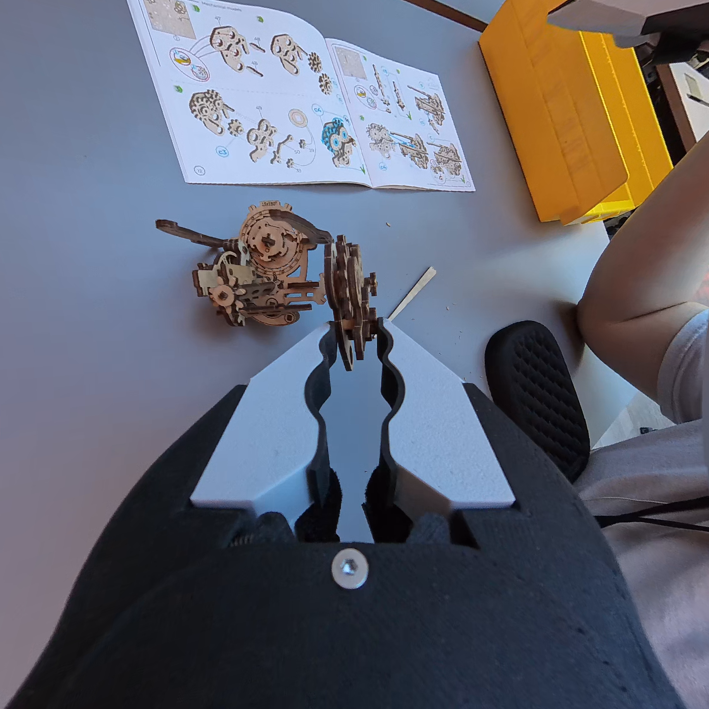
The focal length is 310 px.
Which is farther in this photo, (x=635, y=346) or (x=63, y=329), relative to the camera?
(x=635, y=346)

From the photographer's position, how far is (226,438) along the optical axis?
7.9 centimetres

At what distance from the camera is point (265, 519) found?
0.200 ft

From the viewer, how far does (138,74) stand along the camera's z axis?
19.6 centimetres

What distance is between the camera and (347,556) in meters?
0.053

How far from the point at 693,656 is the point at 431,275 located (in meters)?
0.321

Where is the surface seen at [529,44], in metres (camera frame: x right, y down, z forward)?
(0.214, -0.376, 0.371)

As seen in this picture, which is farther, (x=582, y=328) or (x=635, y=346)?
(x=582, y=328)

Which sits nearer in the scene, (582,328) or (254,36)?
(254,36)

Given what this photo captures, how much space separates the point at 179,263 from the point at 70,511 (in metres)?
0.138

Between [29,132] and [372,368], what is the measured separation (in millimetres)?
239

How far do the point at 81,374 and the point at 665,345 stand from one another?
511mm

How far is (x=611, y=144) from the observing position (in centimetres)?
33.6

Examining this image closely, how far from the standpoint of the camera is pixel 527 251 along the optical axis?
1.308 feet

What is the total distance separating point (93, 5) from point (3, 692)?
1.160 feet

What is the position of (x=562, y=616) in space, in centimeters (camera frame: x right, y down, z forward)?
(3.0, 3.8, 4.5)

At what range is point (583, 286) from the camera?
46.3 centimetres

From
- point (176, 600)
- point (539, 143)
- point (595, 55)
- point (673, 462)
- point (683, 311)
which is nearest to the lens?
point (176, 600)

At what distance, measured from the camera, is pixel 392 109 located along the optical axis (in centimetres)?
30.9

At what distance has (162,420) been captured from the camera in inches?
6.84

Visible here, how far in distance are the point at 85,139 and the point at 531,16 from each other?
492 millimetres

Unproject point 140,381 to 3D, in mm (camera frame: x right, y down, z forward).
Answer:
(-116, 15, 172)

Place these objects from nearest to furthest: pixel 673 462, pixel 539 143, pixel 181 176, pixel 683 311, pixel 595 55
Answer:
pixel 181 176, pixel 673 462, pixel 683 311, pixel 539 143, pixel 595 55
